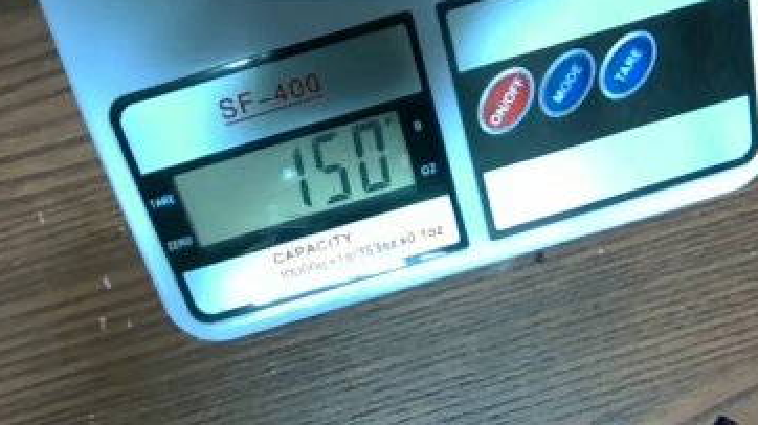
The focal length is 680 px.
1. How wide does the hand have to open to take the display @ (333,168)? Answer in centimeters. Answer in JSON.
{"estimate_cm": 2}
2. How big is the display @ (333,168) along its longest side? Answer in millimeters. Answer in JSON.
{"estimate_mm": 52}
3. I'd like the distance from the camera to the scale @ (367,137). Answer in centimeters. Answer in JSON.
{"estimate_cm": 15}
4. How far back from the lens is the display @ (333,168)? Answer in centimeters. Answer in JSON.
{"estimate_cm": 16}
